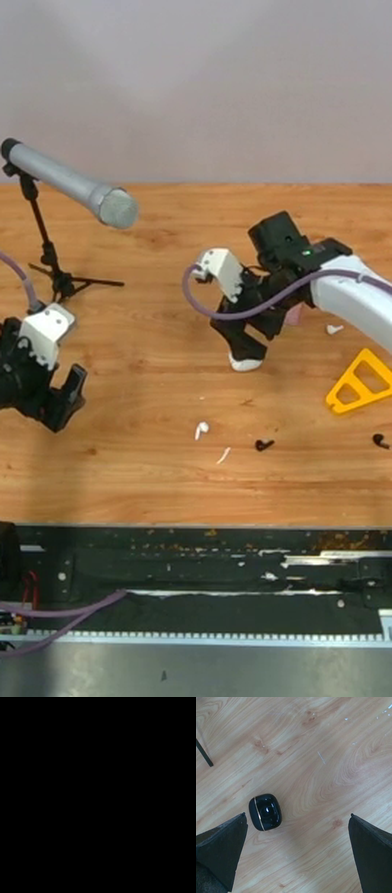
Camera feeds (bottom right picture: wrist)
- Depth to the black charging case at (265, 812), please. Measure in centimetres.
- 25.6 cm.
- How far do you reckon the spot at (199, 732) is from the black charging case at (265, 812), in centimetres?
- 17.1 cm.
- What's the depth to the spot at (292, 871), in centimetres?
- 27.7 cm.
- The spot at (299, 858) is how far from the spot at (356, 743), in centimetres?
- 20.1 cm.
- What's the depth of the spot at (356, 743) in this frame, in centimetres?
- 27.0 cm.
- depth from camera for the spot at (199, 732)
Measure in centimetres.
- 28.7 cm.
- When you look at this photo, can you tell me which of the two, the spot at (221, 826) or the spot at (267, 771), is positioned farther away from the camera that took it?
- The spot at (267, 771).
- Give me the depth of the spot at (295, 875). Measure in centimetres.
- 27.7 cm.
